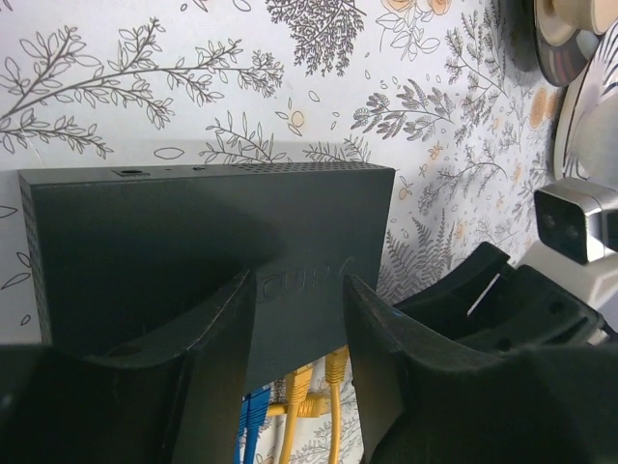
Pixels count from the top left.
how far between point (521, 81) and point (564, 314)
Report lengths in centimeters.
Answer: 23.4 cm
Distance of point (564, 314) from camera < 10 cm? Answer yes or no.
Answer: no
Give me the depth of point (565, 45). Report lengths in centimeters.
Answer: 32.9 cm
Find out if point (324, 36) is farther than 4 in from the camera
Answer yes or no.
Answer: yes
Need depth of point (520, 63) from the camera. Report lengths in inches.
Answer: 12.6 in
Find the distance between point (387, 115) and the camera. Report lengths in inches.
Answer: 8.7 in
